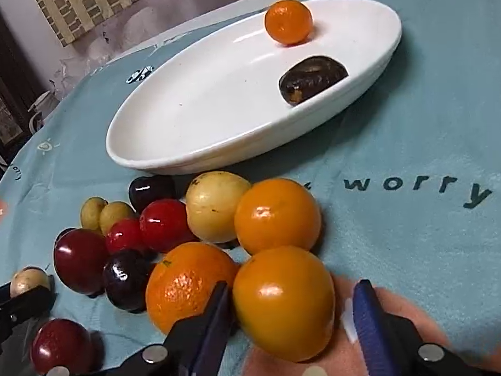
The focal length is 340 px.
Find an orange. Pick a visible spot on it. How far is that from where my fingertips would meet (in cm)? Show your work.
Where the fingertips would meet: pixel (296, 296), depth ≈ 12.9 cm
Orange: pixel (284, 302), depth ≈ 10.4 cm
Forward = object depth − fingertip depth = 10.4 − 12.9 = -2.5 cm
Right of the fingertips ≈ -0.4 cm
Down from the fingertips ≈ -0.5 cm
Total distance = √(forward² + right² + down²) = √((-2.5)² + (-0.4)² + (-0.5)²) = 2.6 cm
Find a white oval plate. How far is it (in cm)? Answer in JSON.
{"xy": [210, 103], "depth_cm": 27.9}
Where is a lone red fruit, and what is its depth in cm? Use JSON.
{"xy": [62, 346], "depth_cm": 12.7}
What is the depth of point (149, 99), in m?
0.306
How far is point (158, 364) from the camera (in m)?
0.068
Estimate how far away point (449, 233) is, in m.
0.124
